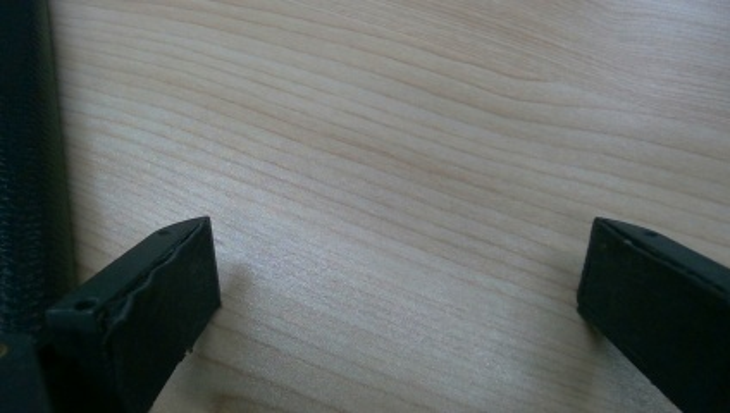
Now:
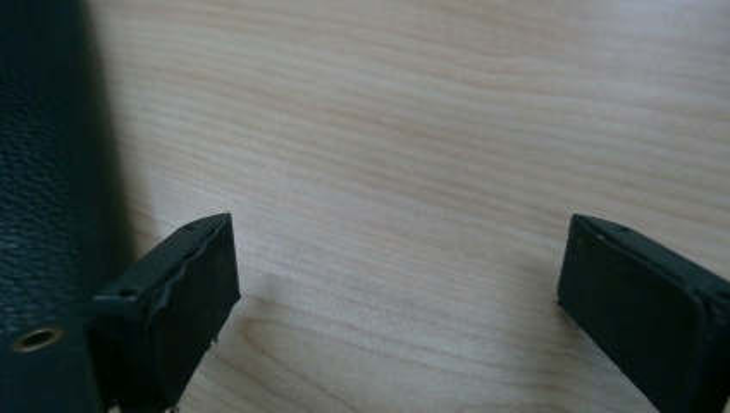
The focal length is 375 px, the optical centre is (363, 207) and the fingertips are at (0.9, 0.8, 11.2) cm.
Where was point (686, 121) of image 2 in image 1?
out of view
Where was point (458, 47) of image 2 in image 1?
[481, 66]
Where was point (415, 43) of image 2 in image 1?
[433, 59]
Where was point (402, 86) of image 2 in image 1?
[415, 111]
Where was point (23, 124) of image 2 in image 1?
out of view
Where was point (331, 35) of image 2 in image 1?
[337, 43]
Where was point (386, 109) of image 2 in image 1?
[397, 137]
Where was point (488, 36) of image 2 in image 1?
[515, 56]
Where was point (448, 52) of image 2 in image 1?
[470, 72]
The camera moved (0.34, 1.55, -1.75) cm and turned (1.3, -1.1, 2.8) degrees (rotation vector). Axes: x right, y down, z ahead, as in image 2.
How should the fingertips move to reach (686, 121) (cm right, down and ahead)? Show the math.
Match in image 1: out of view, so can't triangulate
Depth by eye ≈ 12.9 cm
Right of the camera = (x - centre x) × depth / focal length = (686 - 363) × 12.9 / 375 = 11.1 cm
Down from the camera = (y - centre y) × depth / focal length = (121 - 207) × 12.9 / 375 = -3.0 cm
From the fingertips = (right, down, depth) - fingertips = (11.1, -3.0, 12.9) - (0.9, 0.8, 11.2) = (10.2, -3.8, 1.7) cm
If I closed now, would that point be between the fingertips? no
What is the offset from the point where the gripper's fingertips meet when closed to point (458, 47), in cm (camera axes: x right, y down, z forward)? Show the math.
Match in image 1: (481, 66)
Lens distortion: small
Corrected for the turn = (481, 66) rotated by (-1.3, 1.1, -2.8) degrees = (481, 69)
Shift in x = 481 - 458 = 23 px
Pixels from centre = 481 - 363 = 118 px
Depth = (focal length × move right - pixels from centre × move ahead) / shift = (375 × 0.34 - 118 × (-1.75)) / 23 = (127.5 - (-206.5)) / 23 = 334 / 23 = 14.5 cm
Right of the camera = (x - centre x) × depth / focal length = (458 - 363) × 14.5 / 375 = 3.7 cm
Down from the camera = (y - centre y) × depth / focal length = (47 - 207) × 14.5 / 375 = -6.2 cm
From the fingertips = (right, down, depth) - fingertips = (3.7, -6.2, 14.5) - (0.9, 0.8, 11.2) = (2.8, -7.0, 3.3) cm
If I closed now, would that point be between the fingertips? no
